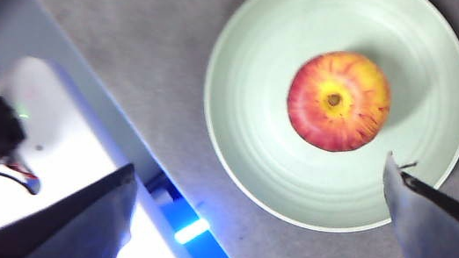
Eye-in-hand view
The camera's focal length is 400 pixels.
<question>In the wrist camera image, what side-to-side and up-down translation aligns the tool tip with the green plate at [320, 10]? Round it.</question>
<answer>Right 5 centimetres, up 2 centimetres</answer>
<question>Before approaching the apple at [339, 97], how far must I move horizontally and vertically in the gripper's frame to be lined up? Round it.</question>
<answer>Right 5 centimetres, down 2 centimetres</answer>
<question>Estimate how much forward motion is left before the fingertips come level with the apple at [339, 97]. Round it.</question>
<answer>About 13 centimetres</answer>
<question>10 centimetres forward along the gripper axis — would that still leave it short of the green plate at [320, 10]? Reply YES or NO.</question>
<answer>YES</answer>
